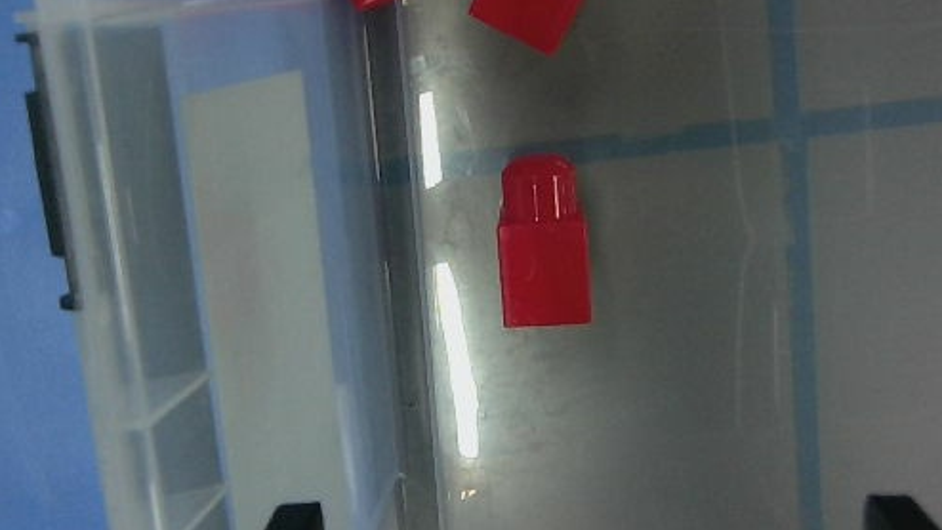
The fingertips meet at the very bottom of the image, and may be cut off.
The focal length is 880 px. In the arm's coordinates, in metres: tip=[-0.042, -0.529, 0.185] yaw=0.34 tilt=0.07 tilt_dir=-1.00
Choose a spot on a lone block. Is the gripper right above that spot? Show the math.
Lone block: at (544, 243)
Where the gripper would land: (551, 293)
Error right in the image ≈ -0.003 m
Error up in the image ≈ 0.017 m
Image right, in the arm's axes = (cos(yaw), sin(yaw)) = (cos(0.34), sin(0.34)) = (0.943, 0.333)
Image up, in the arm's axes = (-sin(yaw), cos(yaw)) = (-0.333, 0.943)
Move = error right × image right + error up × image up = -0.003 × (0.943, 0.333) + 0.017 × (-0.333, 0.943) = (-0.008, 0.015) m
Target = tip + move = (-0.042, -0.529) + (-0.008, 0.015) = (-0.050, -0.514) m
Distance to move = √((-0.008)² + 0.015²) = 0.017 m
Lined up (within 0.02 m)? 0.017 < 0.02, so yes
